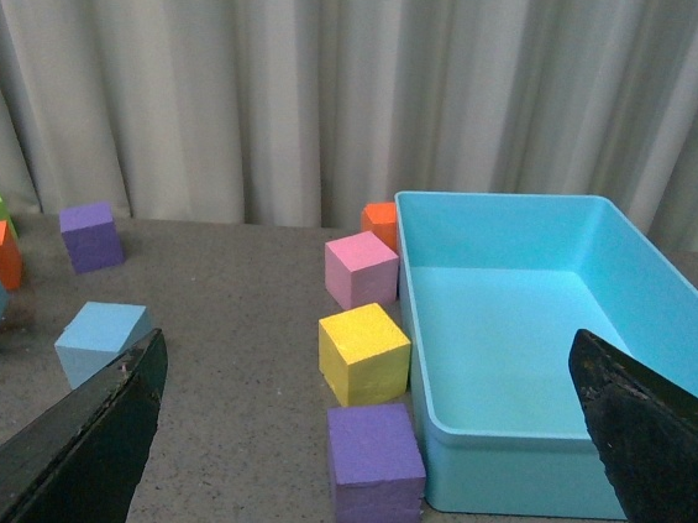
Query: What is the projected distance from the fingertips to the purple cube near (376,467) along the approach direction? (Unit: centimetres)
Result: Along the gripper's pointing direction, the purple cube near (376,467) lies ahead of the fingertips by 12.0cm.
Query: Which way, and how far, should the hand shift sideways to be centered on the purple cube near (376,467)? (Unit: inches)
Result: The lateral shift required before the jaws line up with the purple cube near (376,467) is 1.1in to the right.
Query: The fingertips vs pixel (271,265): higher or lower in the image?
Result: In the image, the fingertips appear lower than pixel (271,265).
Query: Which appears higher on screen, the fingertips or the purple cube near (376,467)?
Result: In the picture, the fingertips appear higher than the purple cube near (376,467).
